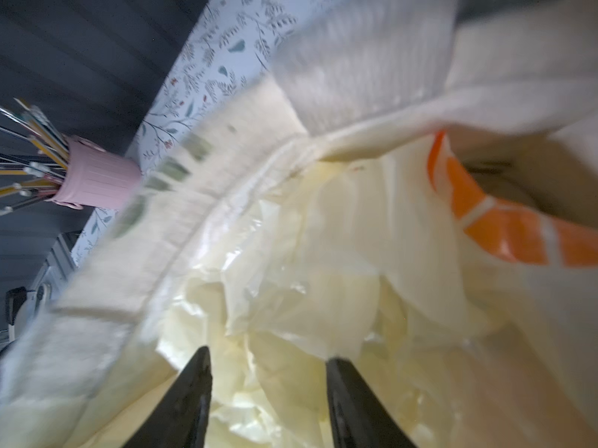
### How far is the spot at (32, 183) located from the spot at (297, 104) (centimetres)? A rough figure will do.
~38 centimeters

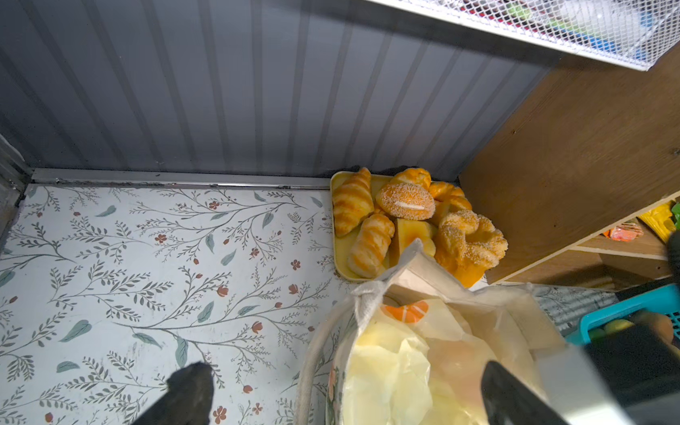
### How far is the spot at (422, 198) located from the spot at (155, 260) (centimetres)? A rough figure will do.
~44 centimeters

